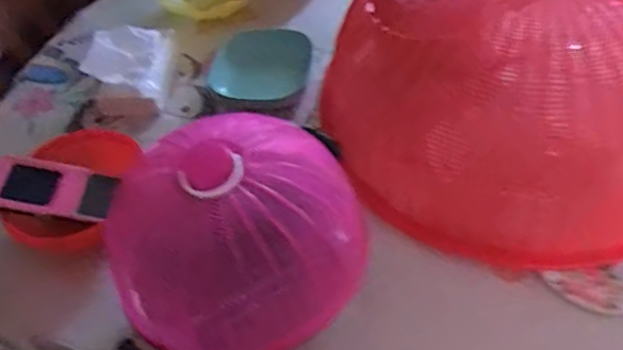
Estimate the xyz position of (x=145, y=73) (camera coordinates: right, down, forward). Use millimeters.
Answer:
(-231, -143, 955)

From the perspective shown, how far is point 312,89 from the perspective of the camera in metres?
0.935

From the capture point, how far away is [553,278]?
2.370 ft

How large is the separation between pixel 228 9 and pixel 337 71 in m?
0.264

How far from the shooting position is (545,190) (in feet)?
2.442

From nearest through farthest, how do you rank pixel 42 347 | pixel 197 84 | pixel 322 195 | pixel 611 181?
pixel 322 195, pixel 611 181, pixel 42 347, pixel 197 84

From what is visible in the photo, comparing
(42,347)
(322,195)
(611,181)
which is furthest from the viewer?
(42,347)

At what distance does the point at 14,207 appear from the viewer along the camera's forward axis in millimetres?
831

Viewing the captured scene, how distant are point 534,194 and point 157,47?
59.1 centimetres

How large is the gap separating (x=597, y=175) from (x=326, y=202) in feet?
1.049

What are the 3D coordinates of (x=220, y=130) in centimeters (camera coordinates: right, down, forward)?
(-8.7, -4.4, 65.3)

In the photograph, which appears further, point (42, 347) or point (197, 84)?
point (197, 84)

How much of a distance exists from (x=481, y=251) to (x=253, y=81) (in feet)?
1.402

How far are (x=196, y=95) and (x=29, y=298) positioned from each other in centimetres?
35.2

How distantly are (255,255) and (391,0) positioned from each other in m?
0.365

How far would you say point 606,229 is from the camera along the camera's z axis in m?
0.750

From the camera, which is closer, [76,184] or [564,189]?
[564,189]

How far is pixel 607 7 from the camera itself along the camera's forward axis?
2.468ft

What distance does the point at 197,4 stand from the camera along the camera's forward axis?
106.0 cm

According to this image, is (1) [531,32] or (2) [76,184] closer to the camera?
(1) [531,32]

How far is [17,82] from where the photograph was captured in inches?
42.27

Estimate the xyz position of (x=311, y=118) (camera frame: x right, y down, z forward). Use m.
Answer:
(0.001, -0.080, 0.938)

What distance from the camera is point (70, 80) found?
1.053 metres
